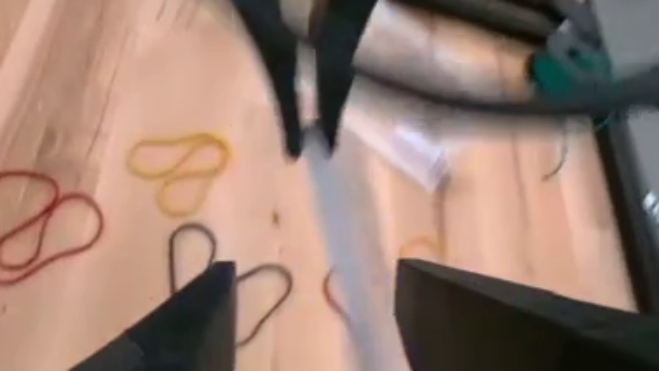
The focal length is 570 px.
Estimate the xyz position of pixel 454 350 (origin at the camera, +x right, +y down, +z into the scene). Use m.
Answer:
(0.017, 0.023, 0.082)

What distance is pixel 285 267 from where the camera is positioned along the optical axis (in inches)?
15.60

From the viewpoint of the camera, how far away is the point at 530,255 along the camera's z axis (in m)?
0.492

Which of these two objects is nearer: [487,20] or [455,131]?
[455,131]

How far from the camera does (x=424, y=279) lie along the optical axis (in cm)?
9.6

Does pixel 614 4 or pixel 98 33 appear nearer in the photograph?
pixel 98 33

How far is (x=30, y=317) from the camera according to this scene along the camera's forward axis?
1.034 ft

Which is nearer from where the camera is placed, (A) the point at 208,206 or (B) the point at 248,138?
(A) the point at 208,206

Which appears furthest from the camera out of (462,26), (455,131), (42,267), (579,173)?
(462,26)

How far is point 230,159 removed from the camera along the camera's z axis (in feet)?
1.383

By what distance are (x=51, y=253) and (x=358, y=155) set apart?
0.814 feet

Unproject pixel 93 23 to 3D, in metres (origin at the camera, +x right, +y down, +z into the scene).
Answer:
(-0.189, -0.130, 0.430)

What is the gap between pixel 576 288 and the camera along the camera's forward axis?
0.493 meters

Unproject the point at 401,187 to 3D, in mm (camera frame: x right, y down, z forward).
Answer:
(57, 1, 472)

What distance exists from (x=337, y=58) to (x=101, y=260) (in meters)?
0.235

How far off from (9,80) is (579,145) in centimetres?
51.7

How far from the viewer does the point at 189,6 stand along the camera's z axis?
47.8 centimetres

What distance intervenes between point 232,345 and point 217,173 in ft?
1.058

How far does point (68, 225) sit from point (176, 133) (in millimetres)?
107

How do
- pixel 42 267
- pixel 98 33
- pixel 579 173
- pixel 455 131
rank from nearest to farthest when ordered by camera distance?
pixel 42 267, pixel 98 33, pixel 455 131, pixel 579 173

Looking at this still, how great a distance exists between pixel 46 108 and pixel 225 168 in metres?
0.136

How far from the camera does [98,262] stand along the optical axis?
34.6 centimetres

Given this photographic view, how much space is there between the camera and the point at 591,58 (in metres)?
0.604
